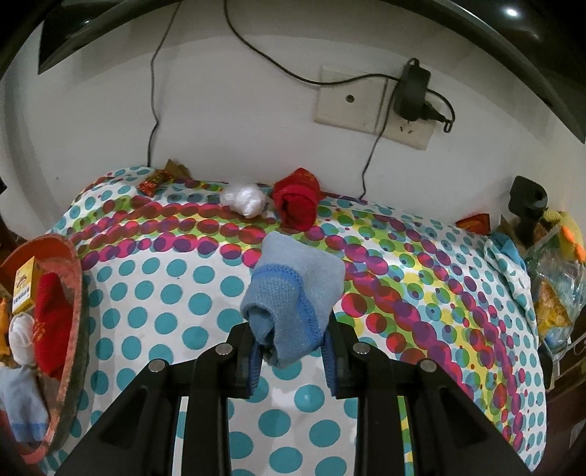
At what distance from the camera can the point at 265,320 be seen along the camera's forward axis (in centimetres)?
8.8

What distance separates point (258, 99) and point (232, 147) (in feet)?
0.291

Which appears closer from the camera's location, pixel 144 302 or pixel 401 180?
pixel 144 302

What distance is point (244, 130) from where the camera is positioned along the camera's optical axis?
29.6 cm

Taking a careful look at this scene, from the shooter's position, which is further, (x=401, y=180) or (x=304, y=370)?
(x=401, y=180)

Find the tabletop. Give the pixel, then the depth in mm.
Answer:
(165, 293), 204 mm

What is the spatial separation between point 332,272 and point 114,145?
1.586ft

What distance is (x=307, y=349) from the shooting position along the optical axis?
0.093 meters

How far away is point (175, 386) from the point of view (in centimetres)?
6.5

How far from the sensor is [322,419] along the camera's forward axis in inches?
5.51

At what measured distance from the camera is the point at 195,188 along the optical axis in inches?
13.25

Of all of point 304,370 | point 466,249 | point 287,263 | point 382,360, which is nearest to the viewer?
point 382,360

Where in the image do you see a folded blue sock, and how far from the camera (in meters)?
[297, 289], 0.094 meters

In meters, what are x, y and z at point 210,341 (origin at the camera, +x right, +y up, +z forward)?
(-0.071, -0.081, 0.178)

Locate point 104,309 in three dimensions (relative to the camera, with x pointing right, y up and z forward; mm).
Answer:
(-201, -66, 174)

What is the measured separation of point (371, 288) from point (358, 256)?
47 mm

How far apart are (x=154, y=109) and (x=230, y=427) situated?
43.2 centimetres

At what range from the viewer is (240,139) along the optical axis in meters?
0.307

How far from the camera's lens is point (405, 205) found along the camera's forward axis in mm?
348
